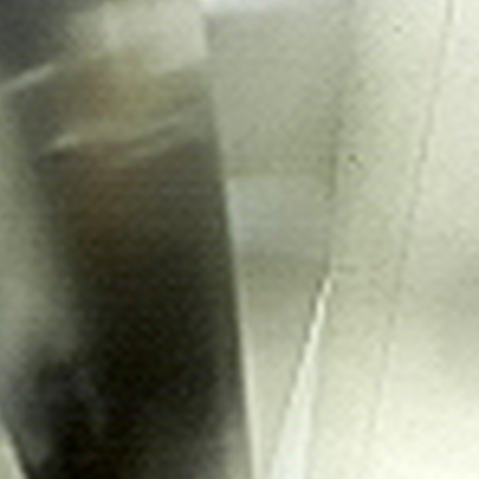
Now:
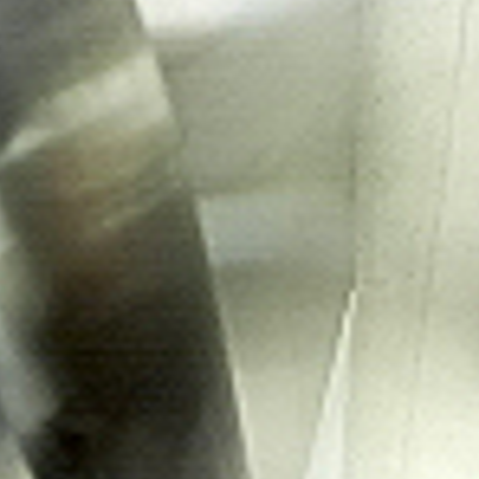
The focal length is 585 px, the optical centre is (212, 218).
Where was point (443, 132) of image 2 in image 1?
[422, 120]
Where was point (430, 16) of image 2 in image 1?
[416, 1]
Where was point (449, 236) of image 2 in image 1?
[423, 224]
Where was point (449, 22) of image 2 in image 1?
[435, 9]
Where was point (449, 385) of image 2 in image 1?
[415, 372]
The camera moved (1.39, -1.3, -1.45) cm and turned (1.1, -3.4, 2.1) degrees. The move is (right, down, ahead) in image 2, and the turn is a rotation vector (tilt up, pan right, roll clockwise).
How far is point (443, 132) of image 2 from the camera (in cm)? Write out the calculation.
Match in image 1: (422, 120)
Lens distortion: small
Without the rotation = (422, 120) rotated by (-1.1, 3.4, -2.1) degrees = (458, 121)
Parallax in x = 458 − 443 = 15 px
Pixels from centre = 458 − 212 = 246 px
Depth = (focal length × move right − pixels from centre × move ahead) / parallax = (585 × 1.39 − 246 × (-1.45)) / 15 = (813.15 − (-356.7)) / 15 = 1169.85 / 15 = 78.0 cm
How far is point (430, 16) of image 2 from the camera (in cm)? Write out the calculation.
Match in image 1: (416, 1)
Lens distortion: small
Without the rotation = (416, 1) rotated by (-1.1, 3.4, -2.1) degrees = (446, 1)
Parallax in x = 446 − 430 = 16 px
Pixels from centre = 446 − 212 = 234 px
Depth = (focal length × move right − pixels from centre × move ahead) / parallax = (585 × 1.39 − 234 × (-1.45)) / 16 = (813.15 − (-339.3)) / 16 = 1152.45 / 16 = 72.0 cm
